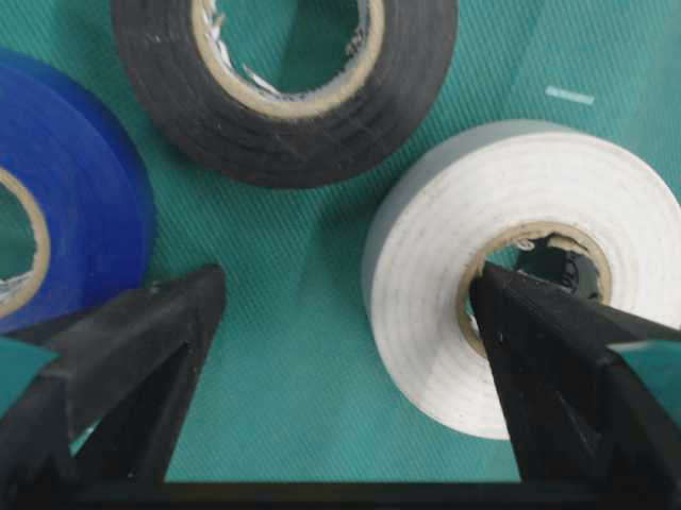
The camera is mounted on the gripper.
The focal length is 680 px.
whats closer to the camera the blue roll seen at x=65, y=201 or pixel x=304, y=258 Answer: blue roll seen at x=65, y=201
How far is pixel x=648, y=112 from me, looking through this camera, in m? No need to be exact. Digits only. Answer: 0.17
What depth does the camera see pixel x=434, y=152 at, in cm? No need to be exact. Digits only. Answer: 16
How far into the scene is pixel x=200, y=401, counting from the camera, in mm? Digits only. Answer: 181
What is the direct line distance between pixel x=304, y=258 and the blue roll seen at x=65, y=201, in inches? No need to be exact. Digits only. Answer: 2
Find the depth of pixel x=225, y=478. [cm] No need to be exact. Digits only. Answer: 19
